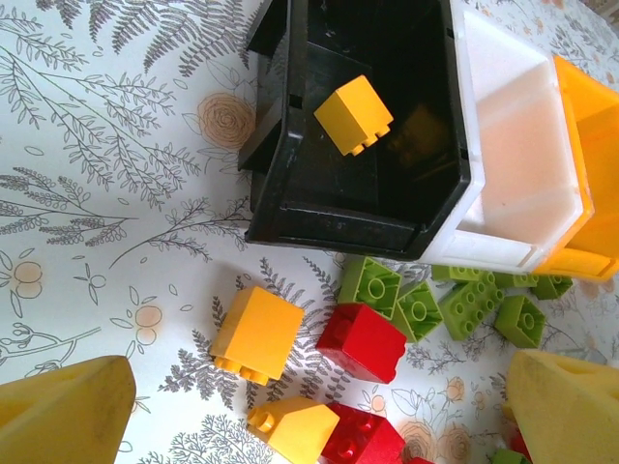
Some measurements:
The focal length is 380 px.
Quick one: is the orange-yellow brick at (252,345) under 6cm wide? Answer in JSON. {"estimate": true}
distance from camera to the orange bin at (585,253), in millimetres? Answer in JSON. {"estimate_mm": 331}
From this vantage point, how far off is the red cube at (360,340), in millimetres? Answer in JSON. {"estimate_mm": 217}
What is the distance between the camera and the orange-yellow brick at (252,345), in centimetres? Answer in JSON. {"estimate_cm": 18.6}
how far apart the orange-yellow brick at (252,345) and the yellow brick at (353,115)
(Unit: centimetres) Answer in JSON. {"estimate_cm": 16.0}
